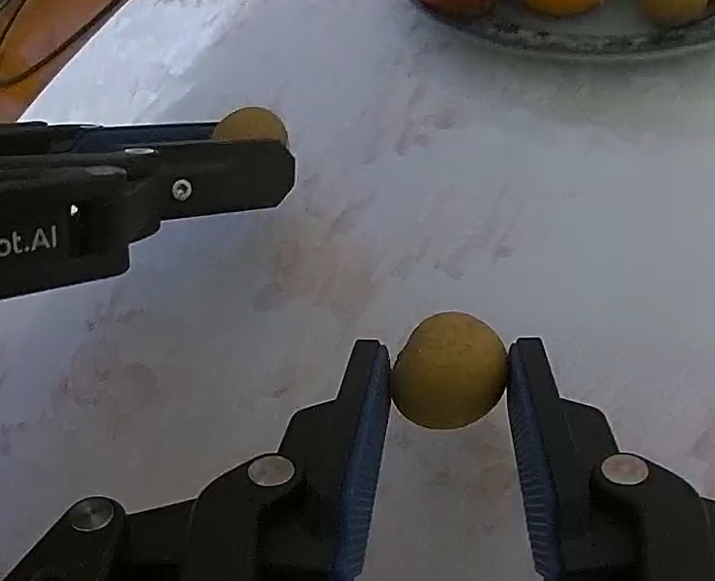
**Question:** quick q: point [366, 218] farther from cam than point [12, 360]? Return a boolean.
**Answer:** False

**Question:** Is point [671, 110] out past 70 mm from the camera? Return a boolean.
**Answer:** True

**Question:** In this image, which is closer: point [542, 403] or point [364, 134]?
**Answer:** Point [542, 403]

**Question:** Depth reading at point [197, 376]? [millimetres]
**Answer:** About 180 mm

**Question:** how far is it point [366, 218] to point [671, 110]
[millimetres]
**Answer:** About 103 mm

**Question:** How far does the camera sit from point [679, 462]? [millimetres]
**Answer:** About 120 mm

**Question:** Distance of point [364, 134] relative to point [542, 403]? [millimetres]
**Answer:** About 134 mm

